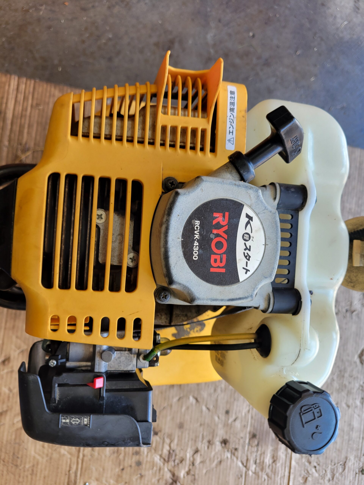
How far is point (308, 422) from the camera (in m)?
0.287
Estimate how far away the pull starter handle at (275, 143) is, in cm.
28.2
